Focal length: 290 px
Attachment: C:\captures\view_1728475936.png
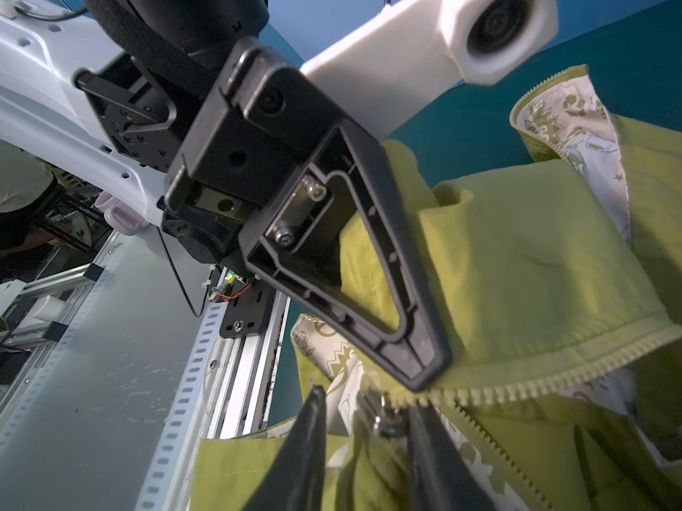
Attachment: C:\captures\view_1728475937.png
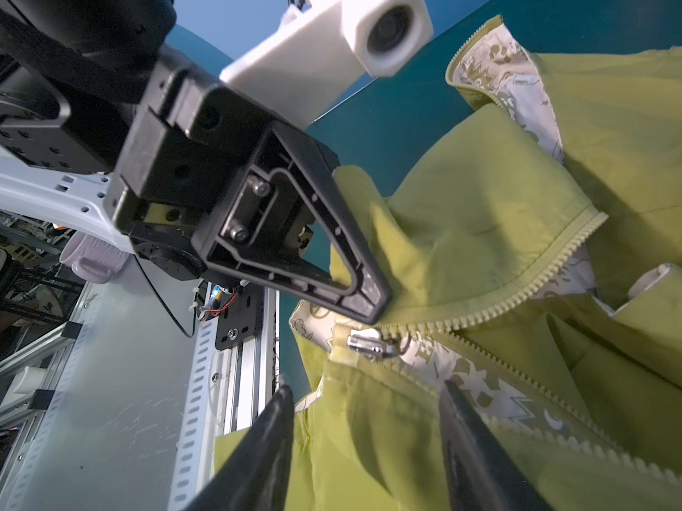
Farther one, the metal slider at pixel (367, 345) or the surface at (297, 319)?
My answer is the surface at (297, 319).
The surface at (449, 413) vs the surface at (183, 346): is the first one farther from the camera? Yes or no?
no
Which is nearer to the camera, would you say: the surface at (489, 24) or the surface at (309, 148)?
The surface at (309, 148).
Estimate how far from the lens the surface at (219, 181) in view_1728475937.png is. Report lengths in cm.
Approximately 11.7 cm.
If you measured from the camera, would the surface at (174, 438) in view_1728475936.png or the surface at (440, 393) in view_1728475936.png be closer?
The surface at (440, 393) in view_1728475936.png.
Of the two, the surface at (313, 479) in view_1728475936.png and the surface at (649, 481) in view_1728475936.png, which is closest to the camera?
Going with the surface at (313, 479) in view_1728475936.png.
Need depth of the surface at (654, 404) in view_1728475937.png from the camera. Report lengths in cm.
14.3 cm.
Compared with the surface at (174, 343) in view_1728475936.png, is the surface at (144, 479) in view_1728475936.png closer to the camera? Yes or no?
yes
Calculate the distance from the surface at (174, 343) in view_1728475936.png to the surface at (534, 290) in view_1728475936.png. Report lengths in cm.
It comes to 46.4 cm.
